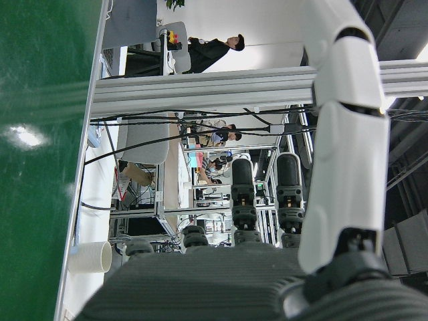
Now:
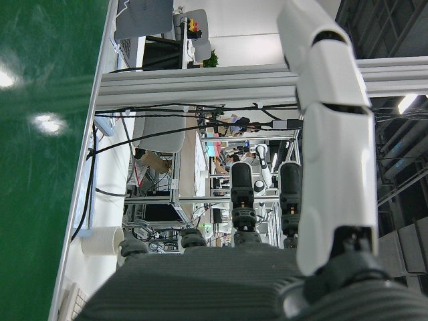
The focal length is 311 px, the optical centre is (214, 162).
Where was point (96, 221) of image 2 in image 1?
[82, 236]
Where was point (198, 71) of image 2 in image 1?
[193, 77]
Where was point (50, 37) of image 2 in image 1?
[47, 35]
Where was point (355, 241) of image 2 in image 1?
on the gripper
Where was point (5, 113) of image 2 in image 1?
[4, 113]
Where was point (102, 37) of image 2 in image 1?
[96, 39]
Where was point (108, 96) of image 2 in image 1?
[98, 104]
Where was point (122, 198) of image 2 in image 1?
[107, 212]
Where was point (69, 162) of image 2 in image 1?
[67, 170]
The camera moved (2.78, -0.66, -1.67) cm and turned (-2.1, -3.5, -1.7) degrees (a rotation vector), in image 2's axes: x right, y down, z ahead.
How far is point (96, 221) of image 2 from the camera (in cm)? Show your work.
In image 1: (82, 236)
Lens distortion: small
With the camera's turn undone = (82, 236) rotated by (2.1, 3.5, 1.7) degrees = (103, 219)
Shift in x = 103 - 96 = 7 px, too small to triangulate
Estimated depth ~ 98.7 cm
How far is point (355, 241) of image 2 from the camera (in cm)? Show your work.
In image 1: it moves with the camera, so can't triangulate
Estimated depth ~ 7.3 cm
